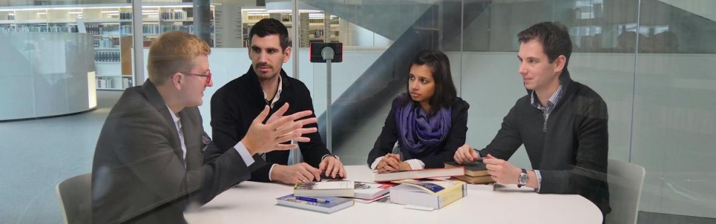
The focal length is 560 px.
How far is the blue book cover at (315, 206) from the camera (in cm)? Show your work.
Edge pixels: (276, 200), (352, 206)
True size across the view: about 24.6 cm
Size in the image = sqrt((352 - 276)^2 + (206 - 200)^2) = 76 px
Depth = focal length * true size / size in the image = 560 * 24.6 / 76 = 181.3 cm
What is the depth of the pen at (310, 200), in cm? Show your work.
Edge pixels: (295, 197), (329, 201)
True size across the view: about 11.3 cm
Size in the image = sqrt((329 - 295)^2 + (201 - 197)^2) = 34 px
Depth = focal length * true size / size in the image = 560 * 11.3 / 34 = 186.1 cm
